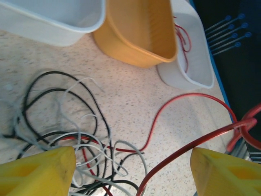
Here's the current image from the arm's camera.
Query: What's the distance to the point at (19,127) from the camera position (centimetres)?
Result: About 17.2 cm.
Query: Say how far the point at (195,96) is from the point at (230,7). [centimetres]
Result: About 41.6 cm.
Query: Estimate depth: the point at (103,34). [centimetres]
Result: About 23.5 cm.
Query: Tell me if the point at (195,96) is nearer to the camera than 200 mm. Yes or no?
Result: No.
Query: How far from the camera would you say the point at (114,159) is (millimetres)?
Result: About 236 mm.
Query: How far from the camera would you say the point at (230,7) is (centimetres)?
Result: About 59.7 cm.
